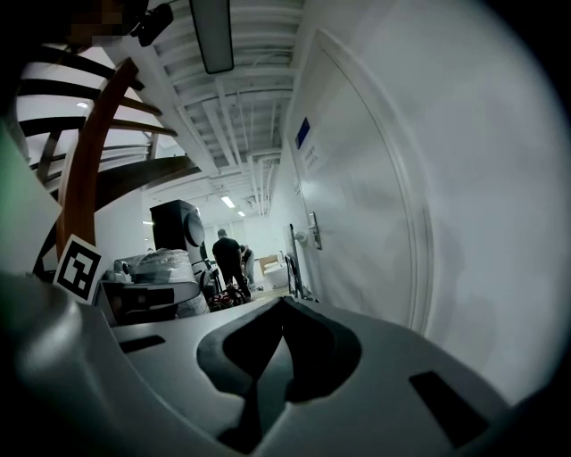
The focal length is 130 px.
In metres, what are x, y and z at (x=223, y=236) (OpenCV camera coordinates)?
(-1.240, 0.119, 2.633)

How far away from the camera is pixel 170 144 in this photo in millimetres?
1649

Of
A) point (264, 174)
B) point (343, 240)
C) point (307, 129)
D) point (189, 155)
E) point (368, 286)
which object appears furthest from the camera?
point (264, 174)

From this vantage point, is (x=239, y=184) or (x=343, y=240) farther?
(x=239, y=184)

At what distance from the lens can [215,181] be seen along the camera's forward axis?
294.0 cm

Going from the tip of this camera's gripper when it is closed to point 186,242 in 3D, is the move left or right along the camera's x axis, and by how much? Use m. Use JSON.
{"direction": "left", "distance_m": 1.172}

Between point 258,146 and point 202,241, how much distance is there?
1.754m

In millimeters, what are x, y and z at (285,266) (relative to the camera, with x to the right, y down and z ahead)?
(27, 835, 3048)

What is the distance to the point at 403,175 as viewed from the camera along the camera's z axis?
34.2 centimetres

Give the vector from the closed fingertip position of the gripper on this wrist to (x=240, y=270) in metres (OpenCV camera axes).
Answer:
(-0.870, 0.750, 2.490)

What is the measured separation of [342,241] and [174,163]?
1907mm

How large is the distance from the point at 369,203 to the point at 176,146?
2903 mm

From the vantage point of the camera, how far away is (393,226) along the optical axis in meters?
0.430

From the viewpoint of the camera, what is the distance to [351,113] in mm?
462

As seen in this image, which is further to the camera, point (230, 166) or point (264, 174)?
point (264, 174)

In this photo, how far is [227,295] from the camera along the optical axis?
1.507m

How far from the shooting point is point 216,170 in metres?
2.111

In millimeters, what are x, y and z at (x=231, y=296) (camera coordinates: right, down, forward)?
(-700, 890, 1634)

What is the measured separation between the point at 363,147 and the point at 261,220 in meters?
4.411

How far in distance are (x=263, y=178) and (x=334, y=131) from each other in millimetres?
2457

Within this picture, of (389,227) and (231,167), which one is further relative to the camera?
(231,167)

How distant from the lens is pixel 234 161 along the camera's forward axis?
194.4 centimetres

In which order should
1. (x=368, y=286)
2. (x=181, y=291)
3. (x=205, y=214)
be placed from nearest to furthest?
1. (x=181, y=291)
2. (x=368, y=286)
3. (x=205, y=214)

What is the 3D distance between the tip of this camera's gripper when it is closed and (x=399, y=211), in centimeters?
52.6

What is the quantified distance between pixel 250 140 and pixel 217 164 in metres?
0.737

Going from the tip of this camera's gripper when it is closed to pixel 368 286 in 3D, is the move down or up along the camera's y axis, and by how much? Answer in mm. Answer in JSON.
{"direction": "down", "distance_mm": 244}

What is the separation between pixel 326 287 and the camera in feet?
3.732
